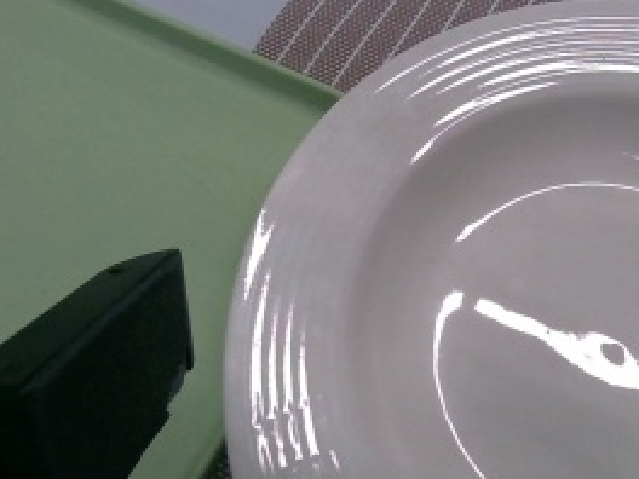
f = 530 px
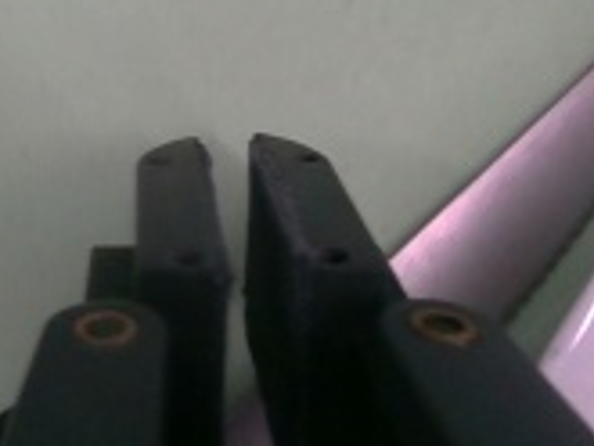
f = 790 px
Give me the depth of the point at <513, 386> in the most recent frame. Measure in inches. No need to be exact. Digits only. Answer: 3
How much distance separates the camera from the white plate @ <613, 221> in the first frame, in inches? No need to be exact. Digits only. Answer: 6
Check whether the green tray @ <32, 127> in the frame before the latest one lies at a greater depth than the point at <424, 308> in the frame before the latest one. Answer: yep
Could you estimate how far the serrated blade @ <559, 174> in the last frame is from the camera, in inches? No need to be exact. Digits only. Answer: 5
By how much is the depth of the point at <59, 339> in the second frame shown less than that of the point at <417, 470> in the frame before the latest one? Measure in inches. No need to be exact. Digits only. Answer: 3
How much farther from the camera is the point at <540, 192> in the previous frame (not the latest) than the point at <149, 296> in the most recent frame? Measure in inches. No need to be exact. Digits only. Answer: 4
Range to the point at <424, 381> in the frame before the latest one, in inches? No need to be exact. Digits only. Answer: 6
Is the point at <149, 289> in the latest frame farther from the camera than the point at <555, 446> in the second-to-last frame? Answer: nope
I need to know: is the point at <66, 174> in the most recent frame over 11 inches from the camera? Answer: nope
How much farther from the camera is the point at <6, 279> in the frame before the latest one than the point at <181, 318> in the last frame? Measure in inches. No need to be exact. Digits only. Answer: 5
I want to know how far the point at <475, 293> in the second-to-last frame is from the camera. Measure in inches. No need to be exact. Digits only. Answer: 6
